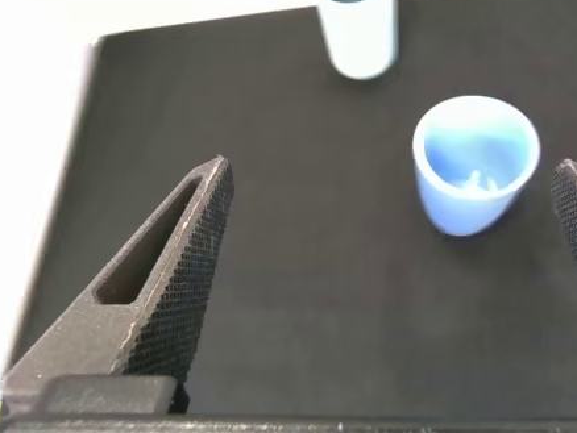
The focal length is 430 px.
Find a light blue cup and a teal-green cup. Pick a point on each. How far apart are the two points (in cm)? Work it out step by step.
Light blue cup: at (473, 163), depth ≈ 34.4 cm
Teal-green cup: at (357, 17), depth ≈ 36.4 cm
Gap across the image ≈ 15.8 cm
Depth gap = 36.4 − 34.4 = 2.0 cm
Distance = √(gap across the image² + depth gap²) = √(15.8² + 2.0²) = 15.9 cm
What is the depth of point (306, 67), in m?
0.464
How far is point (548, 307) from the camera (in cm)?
32.6
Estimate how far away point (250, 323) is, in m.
0.354
